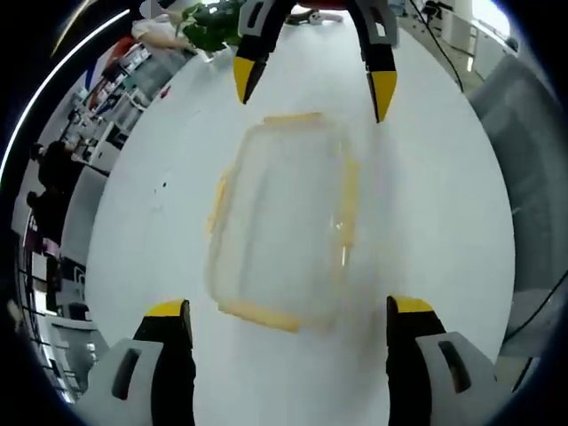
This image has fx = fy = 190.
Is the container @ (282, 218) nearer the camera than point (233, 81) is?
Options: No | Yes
Yes

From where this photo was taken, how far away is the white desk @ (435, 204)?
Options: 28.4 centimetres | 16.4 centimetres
16.4 centimetres

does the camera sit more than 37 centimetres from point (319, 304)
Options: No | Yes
No

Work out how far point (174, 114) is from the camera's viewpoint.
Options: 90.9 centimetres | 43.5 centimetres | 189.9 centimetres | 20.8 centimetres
43.5 centimetres

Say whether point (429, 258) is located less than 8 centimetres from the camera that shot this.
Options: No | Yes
No

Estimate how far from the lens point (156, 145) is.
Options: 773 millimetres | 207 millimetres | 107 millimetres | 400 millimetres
400 millimetres

